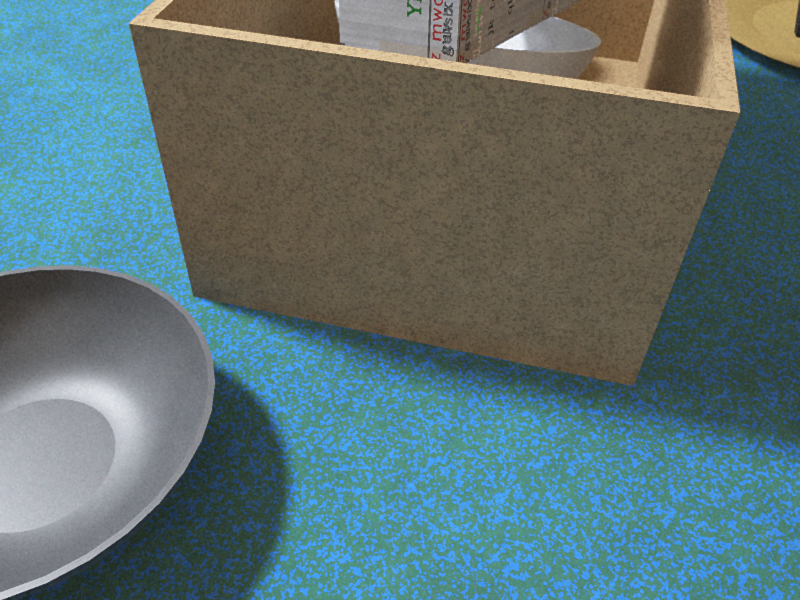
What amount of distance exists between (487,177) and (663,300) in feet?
0.35

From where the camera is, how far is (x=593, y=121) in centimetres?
31.2

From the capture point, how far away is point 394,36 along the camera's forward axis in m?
0.36

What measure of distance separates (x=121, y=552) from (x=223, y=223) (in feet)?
0.56

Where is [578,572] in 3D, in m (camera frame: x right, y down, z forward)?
(0.080, 0.122, 0.338)

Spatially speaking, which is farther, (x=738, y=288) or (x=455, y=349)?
(x=738, y=288)

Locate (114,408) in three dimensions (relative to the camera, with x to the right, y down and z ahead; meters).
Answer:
(-0.147, 0.056, 0.389)

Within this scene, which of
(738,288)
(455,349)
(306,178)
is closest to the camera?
(306,178)

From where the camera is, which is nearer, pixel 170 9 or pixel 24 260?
pixel 170 9

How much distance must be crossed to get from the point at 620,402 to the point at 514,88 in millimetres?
186

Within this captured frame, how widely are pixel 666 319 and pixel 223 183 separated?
267 mm

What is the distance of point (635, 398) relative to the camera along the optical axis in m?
0.41

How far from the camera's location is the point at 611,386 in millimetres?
414

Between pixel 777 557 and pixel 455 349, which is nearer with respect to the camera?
pixel 777 557

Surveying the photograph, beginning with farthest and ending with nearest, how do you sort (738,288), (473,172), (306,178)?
(738,288), (306,178), (473,172)

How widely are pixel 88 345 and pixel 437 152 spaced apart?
0.21m

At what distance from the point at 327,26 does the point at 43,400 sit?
34.7cm

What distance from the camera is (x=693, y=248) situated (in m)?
0.50

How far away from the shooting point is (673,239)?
34.2 cm

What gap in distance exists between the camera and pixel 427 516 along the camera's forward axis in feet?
1.17

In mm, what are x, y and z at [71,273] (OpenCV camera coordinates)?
(-174, -14, 399)

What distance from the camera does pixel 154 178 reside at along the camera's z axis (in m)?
0.54

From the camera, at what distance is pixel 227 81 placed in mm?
342
